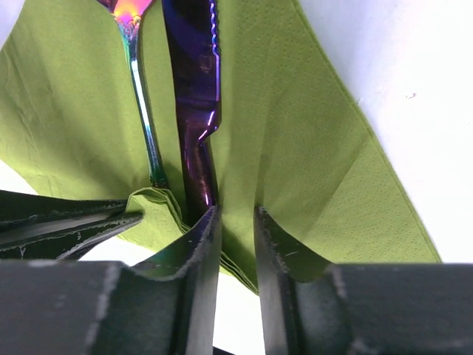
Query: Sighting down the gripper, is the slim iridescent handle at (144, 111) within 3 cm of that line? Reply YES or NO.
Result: NO
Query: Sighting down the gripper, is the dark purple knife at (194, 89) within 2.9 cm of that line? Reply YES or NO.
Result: NO
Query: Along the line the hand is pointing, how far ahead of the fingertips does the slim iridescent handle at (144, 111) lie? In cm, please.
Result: 2.3 cm from the fingertips.
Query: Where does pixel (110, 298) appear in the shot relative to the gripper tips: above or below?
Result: In the shot, pixel (110, 298) is below the gripper tips.
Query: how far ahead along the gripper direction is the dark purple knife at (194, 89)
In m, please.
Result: Approx. 0.019 m.
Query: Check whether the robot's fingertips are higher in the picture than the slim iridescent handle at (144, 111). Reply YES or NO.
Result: NO.
